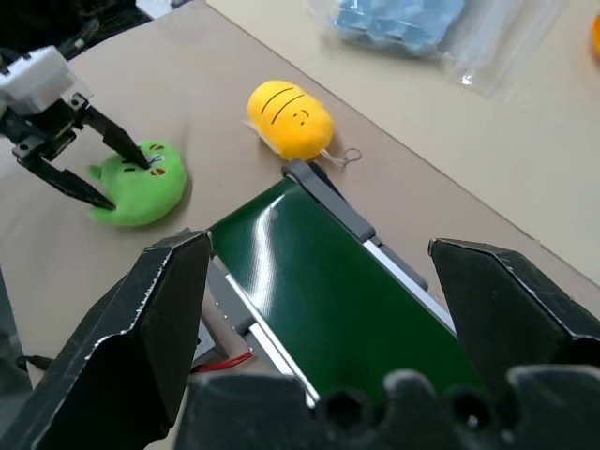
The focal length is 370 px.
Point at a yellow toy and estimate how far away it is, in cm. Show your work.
Location: (292, 122)
Opposite edges: (277, 153), (324, 108)
Size in the image = √((324 - 277)² + (153 - 108)²) = 65 px
Actual size ≈ 6.1 cm
Depth = focal length · actual size / size in the image = 370 · 6.1 / 65 = 34.7 cm
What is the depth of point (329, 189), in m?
0.261
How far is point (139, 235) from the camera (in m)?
0.347
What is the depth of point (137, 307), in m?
0.061
